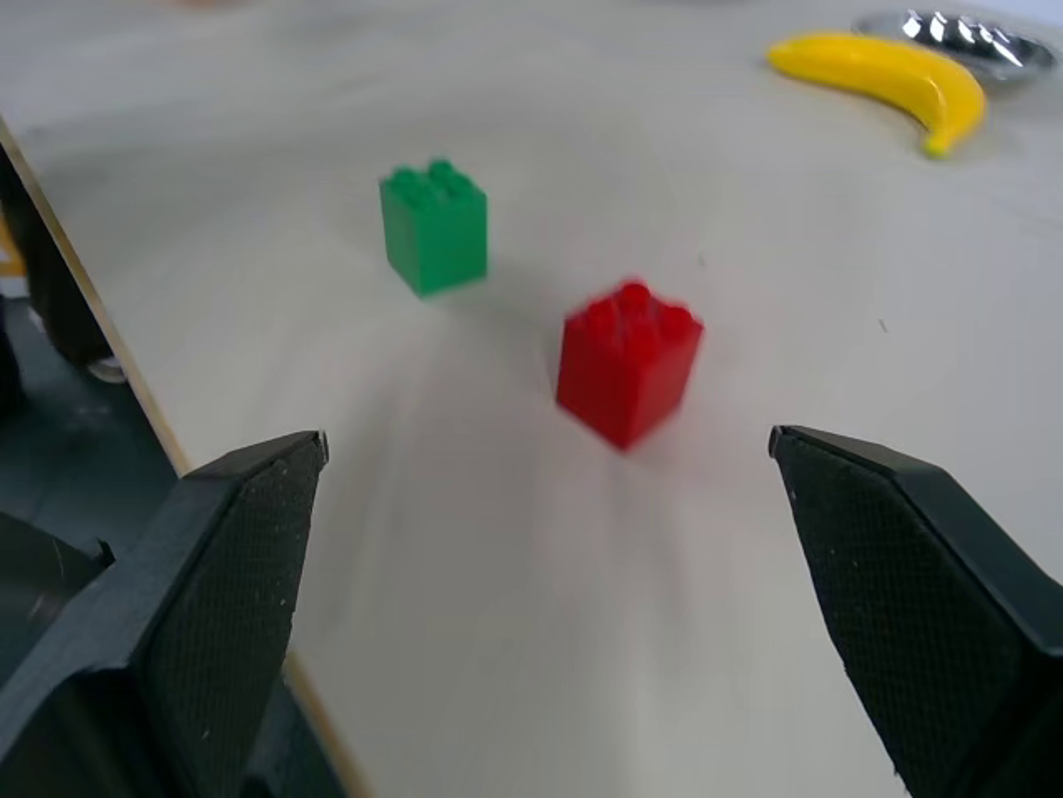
[request] Measuring horizontal pixel position from the image's left edge, is the green cube at x=434, y=208 farther from that edge than the red cube at x=628, y=348?
[reply] no
[request] If the green cube at x=434, y=208 were nudged slightly to the right from the camera's view, would the green cube at x=434, y=208 and the red cube at x=628, y=348 end up further apart or closer together?
[reply] closer together
